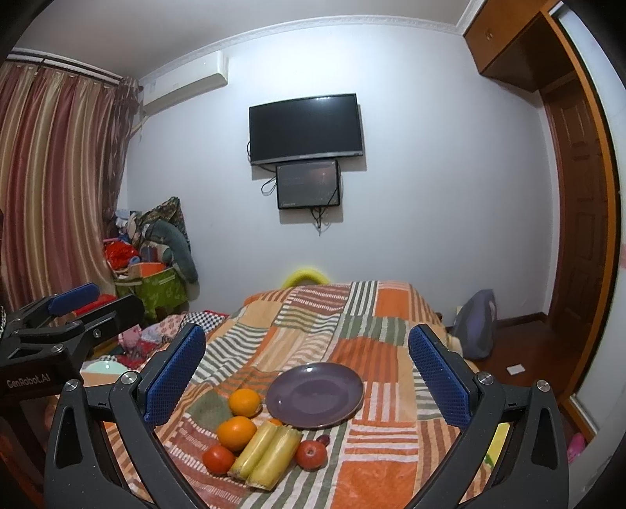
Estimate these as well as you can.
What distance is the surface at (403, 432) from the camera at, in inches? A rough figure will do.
Around 12 in.
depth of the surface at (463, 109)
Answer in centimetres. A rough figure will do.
Approximately 120 cm.
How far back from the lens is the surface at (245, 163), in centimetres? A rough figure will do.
156 cm or so.
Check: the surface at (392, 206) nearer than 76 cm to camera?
no
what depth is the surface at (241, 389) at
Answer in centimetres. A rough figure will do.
About 41 cm.
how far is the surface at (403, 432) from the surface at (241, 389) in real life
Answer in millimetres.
It comes to 310 mm.
